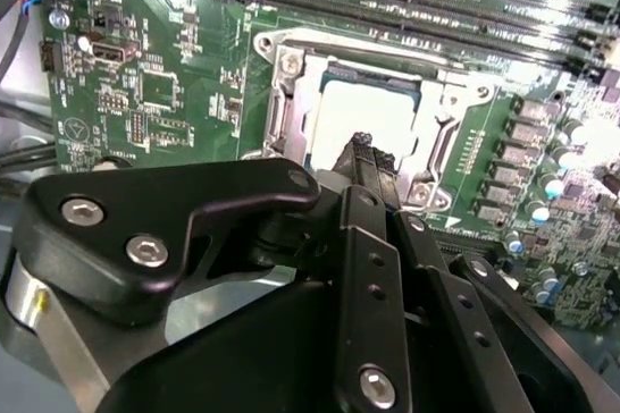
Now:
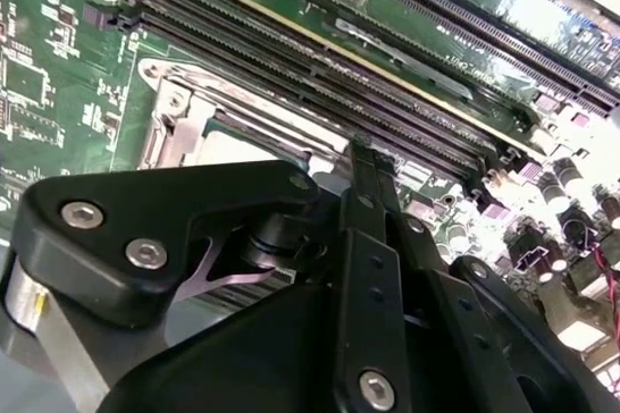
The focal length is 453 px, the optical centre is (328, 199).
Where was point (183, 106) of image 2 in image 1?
[299, 65]
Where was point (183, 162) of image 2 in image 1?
[304, 125]
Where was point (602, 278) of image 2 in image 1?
out of view
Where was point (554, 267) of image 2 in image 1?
out of view
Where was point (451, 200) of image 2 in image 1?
[560, 96]
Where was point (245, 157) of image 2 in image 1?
[361, 101]
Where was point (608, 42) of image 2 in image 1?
out of view
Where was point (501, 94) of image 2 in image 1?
out of view
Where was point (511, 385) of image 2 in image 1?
on the gripper
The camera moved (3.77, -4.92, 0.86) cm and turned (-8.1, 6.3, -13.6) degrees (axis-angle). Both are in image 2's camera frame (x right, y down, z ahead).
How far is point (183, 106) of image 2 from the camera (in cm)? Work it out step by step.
In image 1: (299, 65)
Lens distortion: small
With the camera's turn undone = (299, 65) rotated by (8.1, -6.3, 13.6) degrees = (288, -19)
Shift in y = -19 - 106 = -125 px
Pixels from centre = -19 - 199 = -218 px
Depth = (focal length · move down - pixels from centre · move ahead) / shift = (453 · (-4.92) - (-218) · 0.86) / (-125) = (-2228.76 - (-187.48)) / (-125) = -2041.28 / (-125) = 16.3 cm
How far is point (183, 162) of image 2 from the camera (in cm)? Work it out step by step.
In image 1: (304, 125)
Lens distortion: small
With the camera's turn undone = (304, 125) rotated by (8.1, -6.3, 13.6) degrees = (279, 47)
Shift in y = 47 - 162 = -115 px
Pixels from centre = 47 - 199 = -152 px
Depth = (focal length · move down - pixels from centre · move ahead) / shift = (453 · (-4.92) - (-152) · 0.86) / (-115) = (-2228.76 - (-130.72)) / (-115) = -2098.04 / (-115) = 18.2 cm
